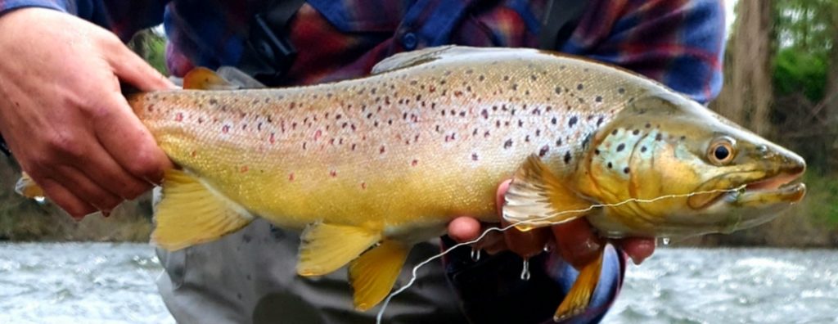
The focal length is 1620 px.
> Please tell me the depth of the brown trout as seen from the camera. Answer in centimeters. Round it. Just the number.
118
